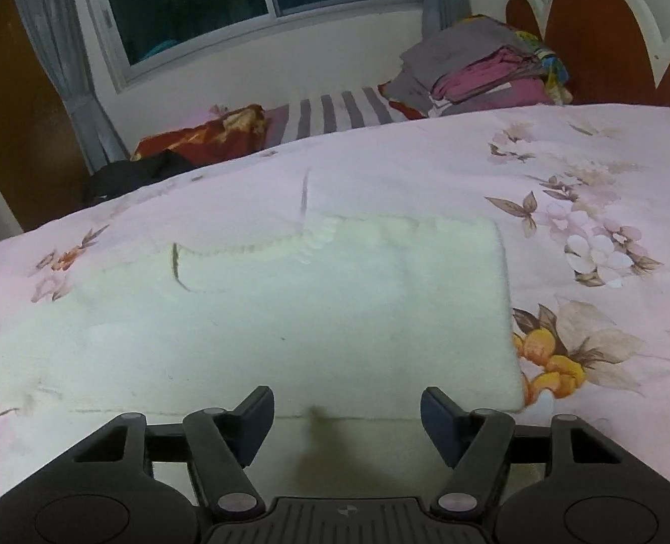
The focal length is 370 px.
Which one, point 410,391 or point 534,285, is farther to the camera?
point 534,285

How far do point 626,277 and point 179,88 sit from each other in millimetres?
1975

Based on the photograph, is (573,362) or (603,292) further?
(603,292)

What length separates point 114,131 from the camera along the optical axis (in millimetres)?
1656

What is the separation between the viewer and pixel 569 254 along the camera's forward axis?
23.9 cm

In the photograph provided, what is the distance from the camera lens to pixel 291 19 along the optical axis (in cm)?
149.2

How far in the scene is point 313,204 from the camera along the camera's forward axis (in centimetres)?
34.8

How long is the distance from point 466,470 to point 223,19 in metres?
2.015

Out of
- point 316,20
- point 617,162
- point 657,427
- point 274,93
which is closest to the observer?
point 657,427

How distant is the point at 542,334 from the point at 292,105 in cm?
170.0

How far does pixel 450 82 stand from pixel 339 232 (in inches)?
43.48

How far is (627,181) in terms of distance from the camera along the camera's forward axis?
29.6 cm

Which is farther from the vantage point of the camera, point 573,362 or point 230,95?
point 230,95

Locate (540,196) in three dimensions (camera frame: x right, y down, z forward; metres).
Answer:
(0.188, -0.073, 0.300)

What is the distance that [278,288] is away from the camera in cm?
27.0

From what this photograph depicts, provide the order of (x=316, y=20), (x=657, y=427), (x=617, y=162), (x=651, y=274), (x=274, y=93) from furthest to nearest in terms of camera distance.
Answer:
(x=274, y=93) > (x=316, y=20) > (x=617, y=162) > (x=651, y=274) > (x=657, y=427)

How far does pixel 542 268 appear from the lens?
0.234m

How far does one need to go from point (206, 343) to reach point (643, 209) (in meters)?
0.400

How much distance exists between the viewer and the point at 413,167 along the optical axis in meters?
0.371

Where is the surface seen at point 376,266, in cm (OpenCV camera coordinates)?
(3.0, -0.4, 26.6)

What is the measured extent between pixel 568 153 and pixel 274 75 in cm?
163.6

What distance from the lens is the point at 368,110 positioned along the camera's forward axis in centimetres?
137.3

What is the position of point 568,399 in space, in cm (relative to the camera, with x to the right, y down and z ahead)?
(12.5, 6.6, 16.1)
